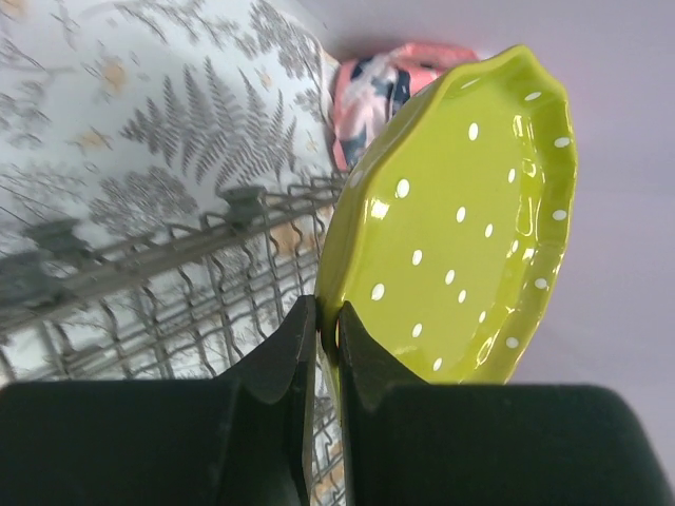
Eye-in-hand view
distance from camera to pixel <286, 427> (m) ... 0.066
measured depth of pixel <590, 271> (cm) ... 70.8
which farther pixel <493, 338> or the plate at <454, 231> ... pixel <493, 338>
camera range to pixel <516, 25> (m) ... 0.340
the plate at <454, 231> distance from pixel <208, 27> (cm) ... 23.5
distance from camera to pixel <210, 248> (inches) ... 12.8
